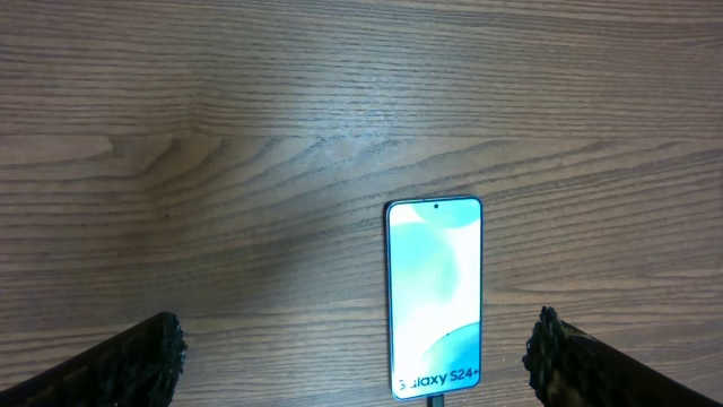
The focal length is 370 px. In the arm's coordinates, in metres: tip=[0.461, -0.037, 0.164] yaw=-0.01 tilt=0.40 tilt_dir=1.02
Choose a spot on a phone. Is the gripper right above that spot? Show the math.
Phone: at (433, 225)
Where the gripper would land: (308, 224)
Gap right in the image: about 0.090 m
Gap up in the image: about -0.001 m
Image right, in the arm's axes = (cos(yaw), sin(yaw)) = (cos(-0.01), sin(-0.01)) = (1.000, -0.010)
Image up, in the arm's axes = (-sin(yaw), cos(yaw)) = (0.010, 1.000)
Move = gap right * image right + gap up * image up = 0.090 * (1.000, -0.010) + (-0.001) * (0.010, 1.000) = (0.090, -0.002) m
Target = tip + move = (0.461, -0.037) + (0.090, -0.002) = (0.551, -0.039) m
Distance to move = sqrt(0.090^2 + (-0.002)^2) = 0.090 m
Lined up (within 0.02 m)? 0.090 >= 0.02, so no
